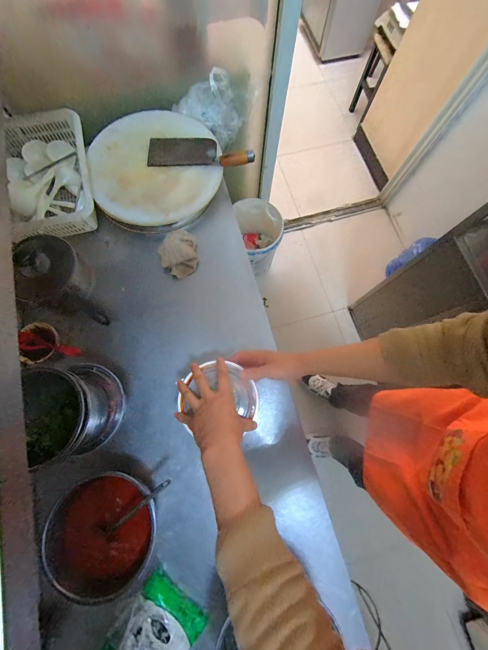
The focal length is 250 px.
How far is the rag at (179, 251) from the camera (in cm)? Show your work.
Edge pixels: (179, 229), (179, 279)
Actual span ≈ 12.9 cm
Span in pixels = 279 - 229 = 50 px
Distance = focal length * actual span / span in pixels = 250 * 12.9 / 50 = 64.5 cm
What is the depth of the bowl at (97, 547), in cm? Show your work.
Edge pixels: (105, 473), (105, 602)
Actual span ≈ 25.4 cm
Span in pixels = 602 - 473 = 129 px
Distance = focal length * actual span / span in pixels = 250 * 25.4 / 129 = 49.2 cm
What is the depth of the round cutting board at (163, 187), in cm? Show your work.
Edge pixels: (87, 169), (222, 169)
Actual span ≈ 37.2 cm
Span in pixels = 222 - 87 = 135 px
Distance = focal length * actual span / span in pixels = 250 * 37.2 / 135 = 68.9 cm
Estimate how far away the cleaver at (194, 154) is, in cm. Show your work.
Edge pixels: (147, 153), (254, 153)
Actual span ≈ 29.6 cm
Span in pixels = 254 - 147 = 107 px
Distance = focal length * actual span / span in pixels = 250 * 29.6 / 107 = 69.2 cm
